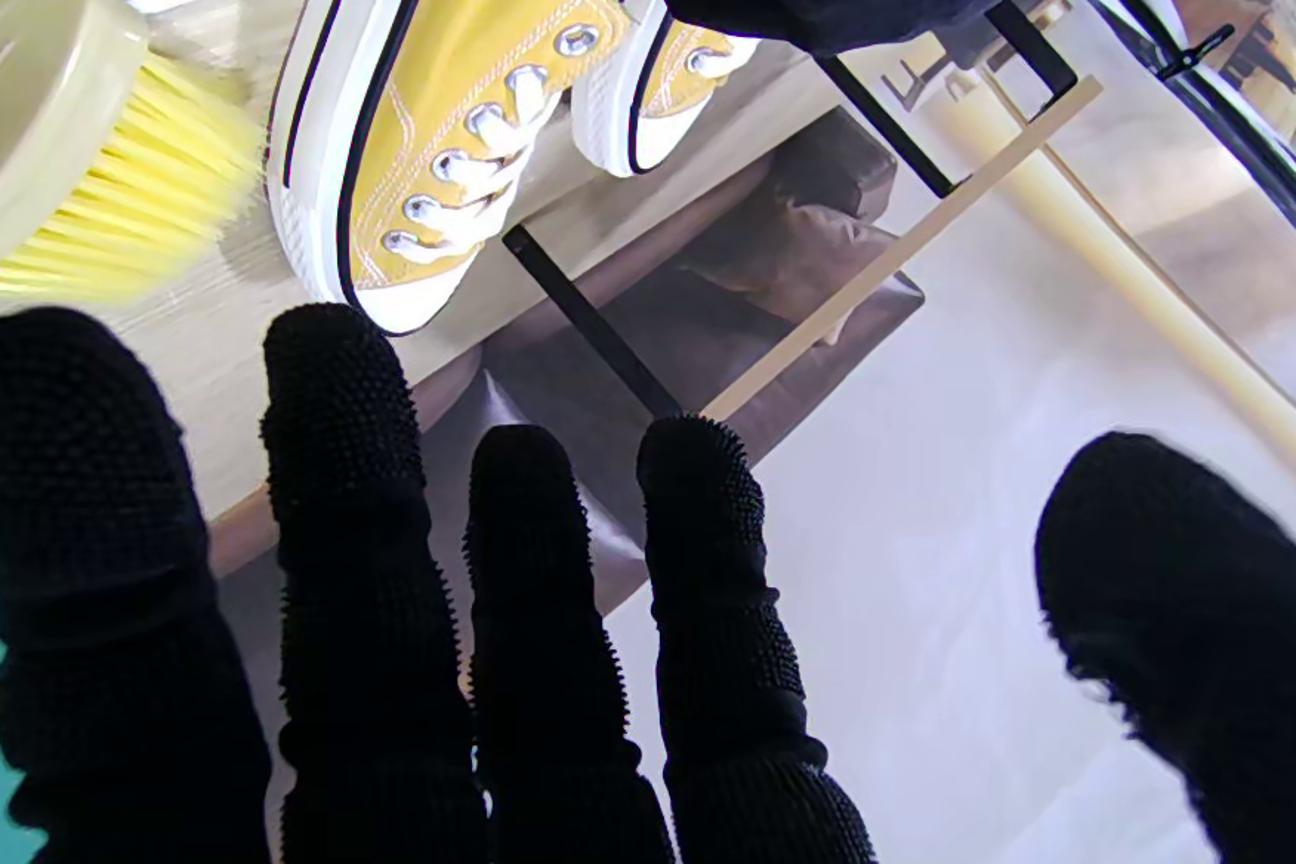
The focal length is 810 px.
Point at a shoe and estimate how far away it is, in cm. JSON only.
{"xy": [447, 45], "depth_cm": 20.0}
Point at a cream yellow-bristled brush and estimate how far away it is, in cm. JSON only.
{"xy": [39, 170], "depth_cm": 16.3}
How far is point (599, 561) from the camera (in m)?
0.606
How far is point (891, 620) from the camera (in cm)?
64.2
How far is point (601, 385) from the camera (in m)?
0.654
